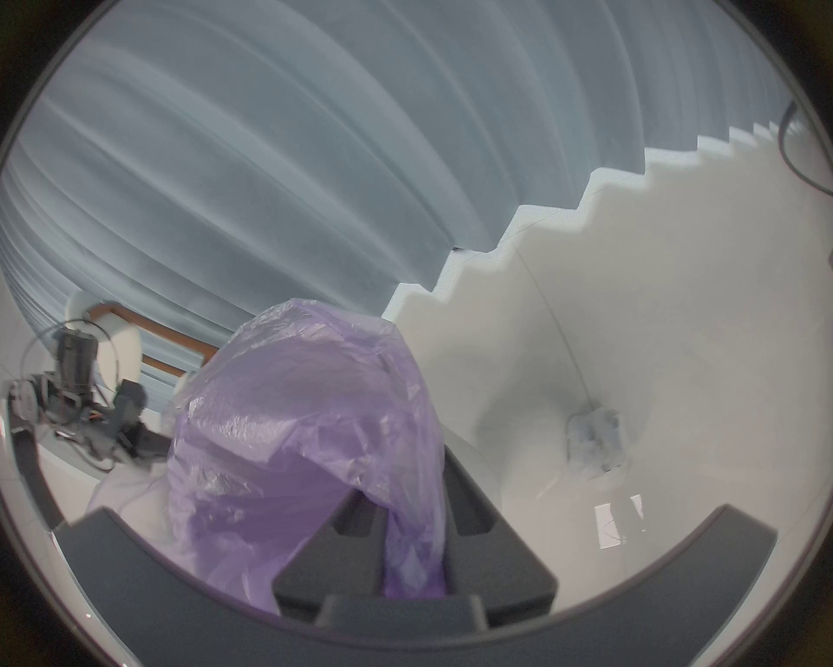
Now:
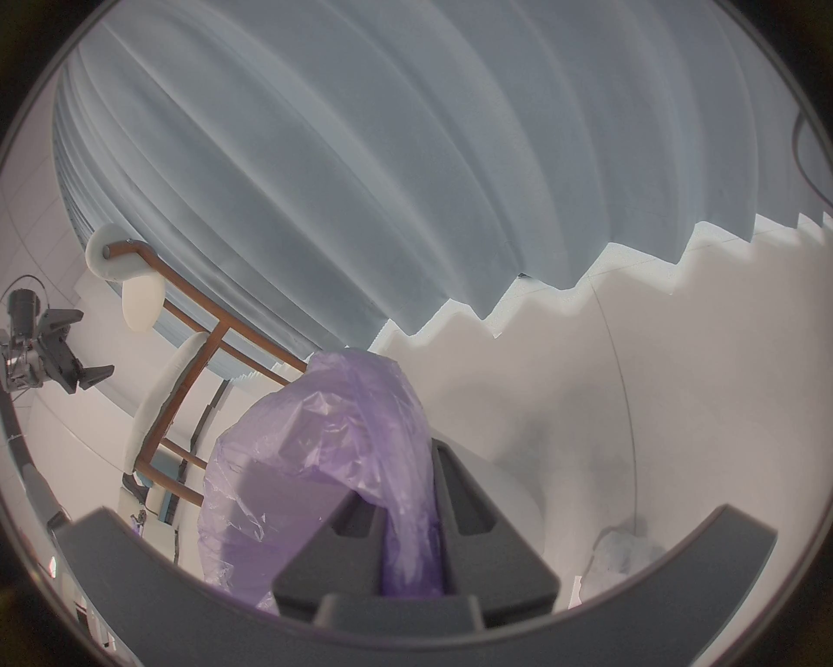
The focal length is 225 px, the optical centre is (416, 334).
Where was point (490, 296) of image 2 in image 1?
[432, 272]
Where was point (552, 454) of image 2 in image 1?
[510, 375]
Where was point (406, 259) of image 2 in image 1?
[357, 259]
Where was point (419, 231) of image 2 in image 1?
[364, 233]
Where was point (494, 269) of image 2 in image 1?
[430, 250]
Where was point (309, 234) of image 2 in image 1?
[271, 257]
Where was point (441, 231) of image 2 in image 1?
[380, 230]
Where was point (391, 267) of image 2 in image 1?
[345, 268]
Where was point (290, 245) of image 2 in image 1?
[251, 271]
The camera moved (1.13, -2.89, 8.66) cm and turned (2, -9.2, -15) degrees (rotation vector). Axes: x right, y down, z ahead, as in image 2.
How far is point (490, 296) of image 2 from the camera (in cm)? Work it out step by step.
Same point in image 1: (432, 272)
Lens distortion: small
Without the rotation = (432, 272) rotated by (-2, 9.2, 15) degrees = (483, 290)
Disparity in x = 483 − 490 = -7 px, too small to triangulate
Estimated depth ≈ 42.7 cm
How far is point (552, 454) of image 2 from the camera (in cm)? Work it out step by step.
Same point in image 1: (510, 375)
Lens distortion: too large to triangulate
Estimated depth ≈ 25.2 cm
